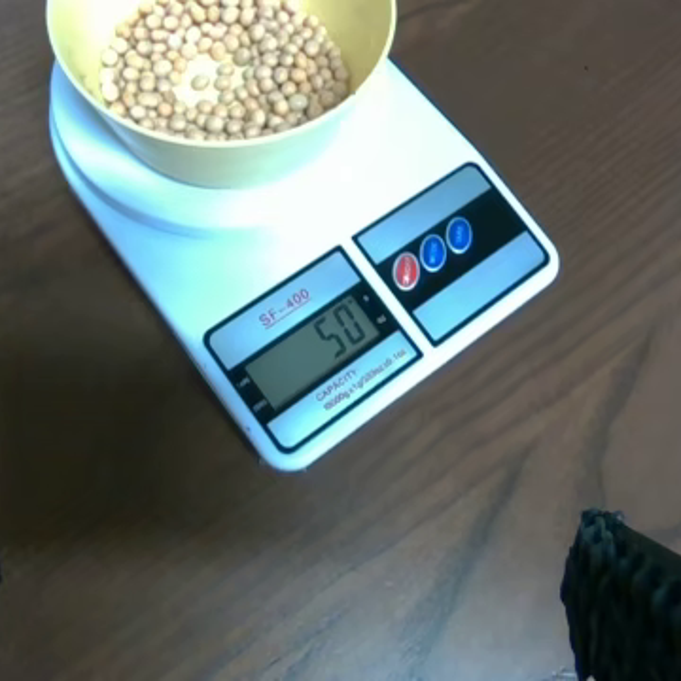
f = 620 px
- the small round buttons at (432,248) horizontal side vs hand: right
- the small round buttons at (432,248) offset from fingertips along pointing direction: 17 centimeters
